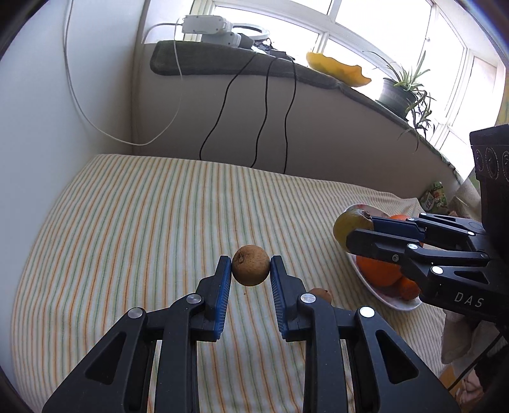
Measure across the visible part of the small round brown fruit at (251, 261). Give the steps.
Real size ≈ 2.6 cm
Edges: (251, 244), (251, 286)
Size in pixels = 286 - 244 = 42 px
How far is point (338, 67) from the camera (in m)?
0.347
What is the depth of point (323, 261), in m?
0.217
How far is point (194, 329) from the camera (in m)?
0.065
